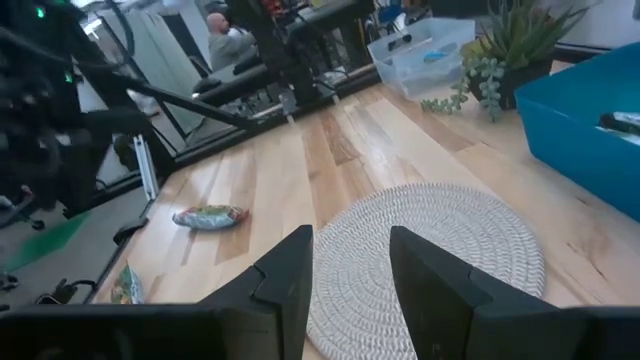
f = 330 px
Q: State the distance between the gripper fingertips and the blue bin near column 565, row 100. In cm, please. No need to be exact. Answer in JSON.
A: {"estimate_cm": 33}
